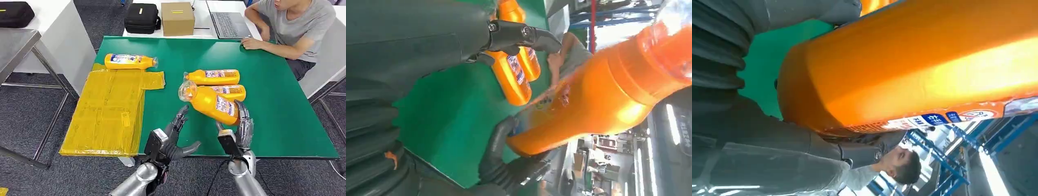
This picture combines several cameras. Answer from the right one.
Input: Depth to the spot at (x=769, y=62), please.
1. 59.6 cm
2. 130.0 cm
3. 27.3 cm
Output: 3
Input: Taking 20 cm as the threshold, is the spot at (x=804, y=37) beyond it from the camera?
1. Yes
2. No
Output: 1
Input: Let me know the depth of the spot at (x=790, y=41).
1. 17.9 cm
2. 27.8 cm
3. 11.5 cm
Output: 2
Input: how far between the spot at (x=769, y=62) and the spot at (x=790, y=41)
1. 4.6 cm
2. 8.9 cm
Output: 1
